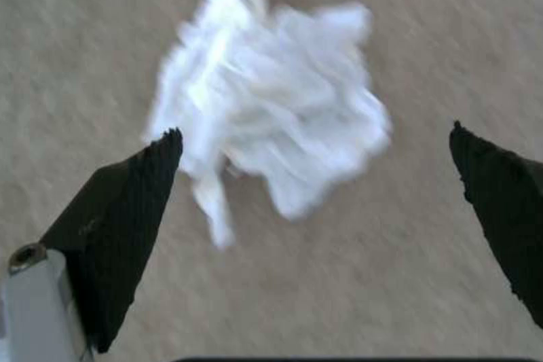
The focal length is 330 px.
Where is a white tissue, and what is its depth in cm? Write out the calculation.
Pixel: (264, 90)
Endpoints: (160, 74), (387, 144)
Size in the image = sqrt((387 - 160)^2 + (144 - 74)^2) = 238 px
True size ≈ 11.7 cm
Distance = focal length * true size / size in the image = 330 * 11.7 / 238 = 16.2 cm
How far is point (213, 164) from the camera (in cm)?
16.5
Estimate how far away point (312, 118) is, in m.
0.154
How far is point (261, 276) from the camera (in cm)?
18.2
